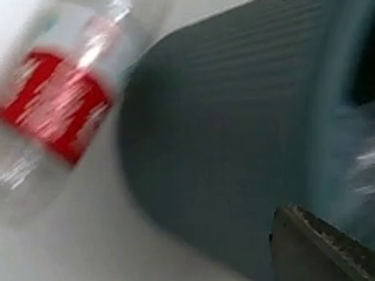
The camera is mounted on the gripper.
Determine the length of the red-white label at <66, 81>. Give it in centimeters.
8.1 cm
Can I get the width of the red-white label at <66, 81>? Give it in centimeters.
5.8 cm
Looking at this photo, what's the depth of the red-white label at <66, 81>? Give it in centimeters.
37.3 cm
